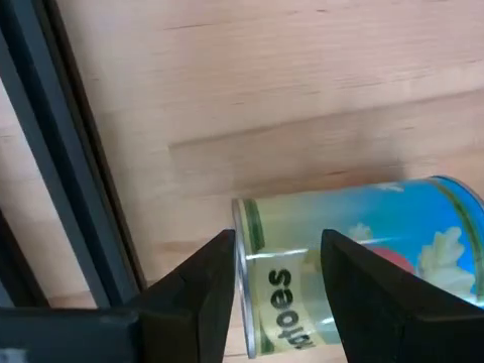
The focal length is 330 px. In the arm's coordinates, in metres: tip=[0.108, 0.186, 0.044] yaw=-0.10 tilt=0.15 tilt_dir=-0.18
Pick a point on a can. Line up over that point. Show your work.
Can: pixel (421, 221)
Where the gripper would land: (273, 232)
Offset right in the picture ≈ 0.057 m
Offset up in the picture ≈ 0.001 m
Picture right, in the arm's axes = (cos(yaw), sin(yaw)) = (cos(-0.10), sin(-0.10)) = (0.995, -0.100)
Picture up, in the arm's axes = (-sin(yaw), cos(yaw)) = (0.100, 0.995)
Move = offset right × picture right + offset up × picture up = 0.057 × (0.995, -0.100) + 0.001 × (0.100, 0.995) = (0.057, -0.005) m
New position = tip + move = (0.108, 0.186) + (0.057, -0.005) = (0.165, 0.181) m
Distance to move = √(0.057² + (-0.005)²) = 0.057 m
Already lined up (within 0.02 m)? 0.057 ≥ 0.02, so no
